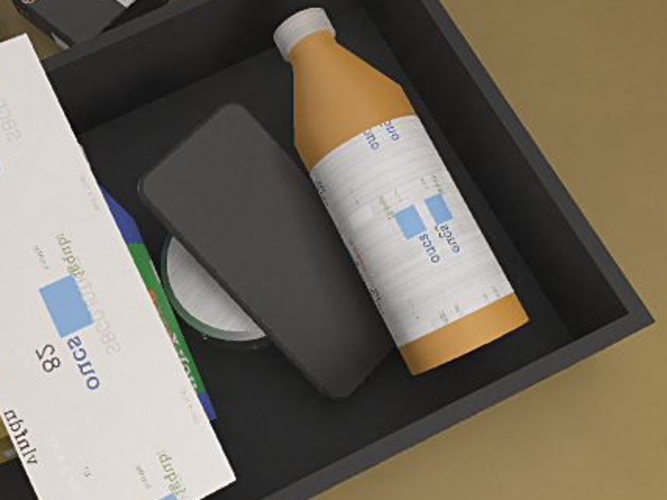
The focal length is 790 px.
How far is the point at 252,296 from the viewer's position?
0.392m

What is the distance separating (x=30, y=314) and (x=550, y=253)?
0.862ft

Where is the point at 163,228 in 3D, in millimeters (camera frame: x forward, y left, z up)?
(456, 100, 12)

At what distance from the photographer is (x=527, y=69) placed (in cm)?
50.1

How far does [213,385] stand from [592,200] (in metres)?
0.242

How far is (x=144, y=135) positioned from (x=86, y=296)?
0.637 ft

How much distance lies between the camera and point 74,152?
12.13 inches

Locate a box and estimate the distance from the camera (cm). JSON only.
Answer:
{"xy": [47, 296], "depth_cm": 29.8}

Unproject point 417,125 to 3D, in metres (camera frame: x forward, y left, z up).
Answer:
(0.391, -0.041, 0.061)

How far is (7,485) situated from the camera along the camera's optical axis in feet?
1.335

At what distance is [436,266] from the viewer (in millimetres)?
368

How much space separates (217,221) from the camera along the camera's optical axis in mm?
391

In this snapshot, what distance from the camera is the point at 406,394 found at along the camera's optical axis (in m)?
0.432

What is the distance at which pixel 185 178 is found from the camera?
388 millimetres
